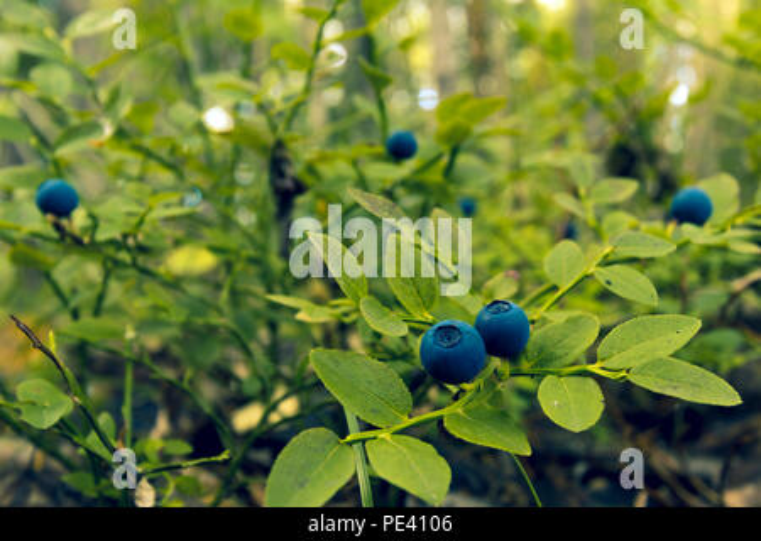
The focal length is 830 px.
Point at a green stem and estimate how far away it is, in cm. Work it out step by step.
Location: (413, 420)
Opposite edges: (342, 442), (479, 387)
Size in pixels = √((479 − 342)² + (442 − 387)²) = 148 px
Actual size ≈ 1.7 cm
Depth = focal length × actual size ÷ size in pixels = 830 × 1.7 ÷ 148 = 9.5 cm
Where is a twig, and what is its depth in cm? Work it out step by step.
Location: (68, 381)
Opposite edges: (12, 315), (114, 450)
Size in pixels = √((114 − 12)² + (450 − 315)²) = 169 px
Actual size ≈ 2.4 cm
Depth = focal length × actual size ÷ size in pixels = 830 × 2.4 ÷ 169 = 11.8 cm
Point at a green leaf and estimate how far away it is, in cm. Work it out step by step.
Location: (684, 382)
Opposite edges: (633, 369), (741, 399)
Size in pixels = √((741 − 633)² + (399 − 369)²) = 112 px
Actual size ≈ 1.3 cm
Depth = focal length × actual size ÷ size in pixels = 830 × 1.3 ÷ 112 = 9.6 cm
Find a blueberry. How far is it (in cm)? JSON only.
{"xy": [452, 352], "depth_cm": 9.7}
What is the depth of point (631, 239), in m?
0.125
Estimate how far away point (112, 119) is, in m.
0.153
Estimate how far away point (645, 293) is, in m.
0.117
